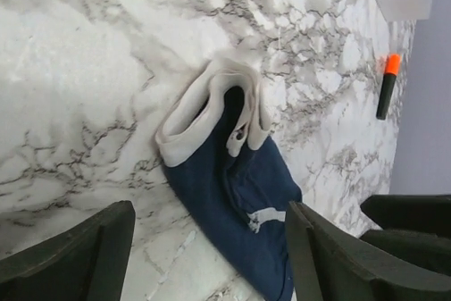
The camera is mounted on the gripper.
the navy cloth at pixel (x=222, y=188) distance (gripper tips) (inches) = 3.3
